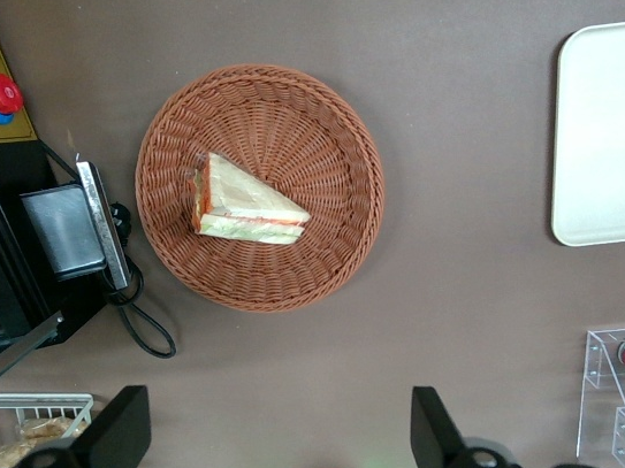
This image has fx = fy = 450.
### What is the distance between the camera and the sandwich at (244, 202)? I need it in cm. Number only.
48.4

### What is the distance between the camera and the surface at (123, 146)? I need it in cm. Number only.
56.9

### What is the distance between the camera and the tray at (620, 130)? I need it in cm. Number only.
54.7

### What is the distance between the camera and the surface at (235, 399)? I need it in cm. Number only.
66.6

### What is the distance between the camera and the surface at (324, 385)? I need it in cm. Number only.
65.7

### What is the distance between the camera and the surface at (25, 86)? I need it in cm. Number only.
55.2

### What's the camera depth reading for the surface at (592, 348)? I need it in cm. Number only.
62.9

